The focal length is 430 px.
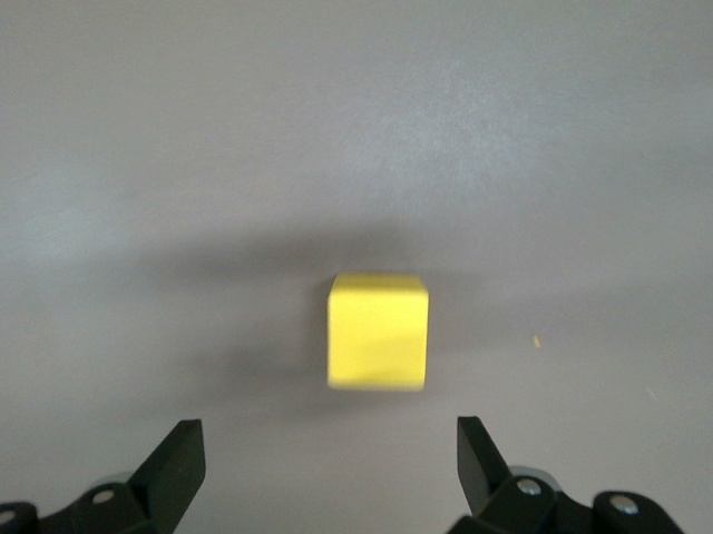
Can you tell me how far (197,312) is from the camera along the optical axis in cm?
26.0

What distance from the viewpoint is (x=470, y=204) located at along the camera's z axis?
0.804 feet

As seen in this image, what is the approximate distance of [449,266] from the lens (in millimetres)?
252

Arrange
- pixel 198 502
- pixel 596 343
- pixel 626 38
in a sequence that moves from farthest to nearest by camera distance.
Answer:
pixel 198 502 > pixel 596 343 > pixel 626 38

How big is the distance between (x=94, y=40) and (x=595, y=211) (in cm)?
29.6

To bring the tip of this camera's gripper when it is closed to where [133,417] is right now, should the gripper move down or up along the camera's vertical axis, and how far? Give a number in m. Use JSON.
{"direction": "down", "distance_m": 0.036}

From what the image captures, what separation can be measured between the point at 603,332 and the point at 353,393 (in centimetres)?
15.5

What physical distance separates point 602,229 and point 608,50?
9.7 centimetres

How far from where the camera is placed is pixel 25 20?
23.4 centimetres

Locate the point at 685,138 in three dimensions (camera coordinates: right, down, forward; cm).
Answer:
(18.1, -7.2, 23.7)

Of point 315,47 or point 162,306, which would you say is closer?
point 315,47

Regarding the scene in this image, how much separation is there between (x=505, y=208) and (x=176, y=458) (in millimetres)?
203

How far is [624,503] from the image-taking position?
0.094m

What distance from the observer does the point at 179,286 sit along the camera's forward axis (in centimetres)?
25.8

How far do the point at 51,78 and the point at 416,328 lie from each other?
0.243 meters

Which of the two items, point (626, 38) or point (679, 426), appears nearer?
point (626, 38)

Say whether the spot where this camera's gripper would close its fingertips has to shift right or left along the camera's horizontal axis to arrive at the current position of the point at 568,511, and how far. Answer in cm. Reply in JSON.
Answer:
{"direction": "right", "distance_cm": 6.0}

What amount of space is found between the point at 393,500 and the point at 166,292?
0.196 m

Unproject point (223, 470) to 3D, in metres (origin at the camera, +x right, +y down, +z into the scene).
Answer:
(-0.088, 0.131, 0.278)

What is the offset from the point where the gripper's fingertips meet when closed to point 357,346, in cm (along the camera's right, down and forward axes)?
(1.0, -2.2, 4.3)

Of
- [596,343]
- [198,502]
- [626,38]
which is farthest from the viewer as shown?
[198,502]

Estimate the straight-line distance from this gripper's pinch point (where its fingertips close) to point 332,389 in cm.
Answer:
10.4

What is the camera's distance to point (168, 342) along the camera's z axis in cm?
26.4

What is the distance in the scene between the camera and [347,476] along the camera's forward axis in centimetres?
27.7

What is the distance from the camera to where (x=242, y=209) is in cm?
24.9

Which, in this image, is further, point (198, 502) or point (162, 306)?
point (198, 502)

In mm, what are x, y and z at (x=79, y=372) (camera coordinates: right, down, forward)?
(-176, 65, 269)
